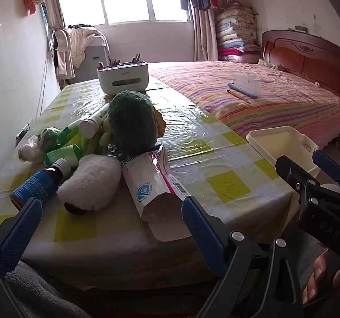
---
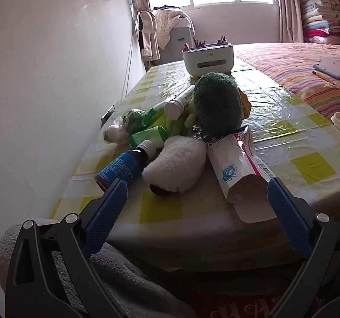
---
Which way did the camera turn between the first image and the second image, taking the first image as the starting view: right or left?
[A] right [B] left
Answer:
B
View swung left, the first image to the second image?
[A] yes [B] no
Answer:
A
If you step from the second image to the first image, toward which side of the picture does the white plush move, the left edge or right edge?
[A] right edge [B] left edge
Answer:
B
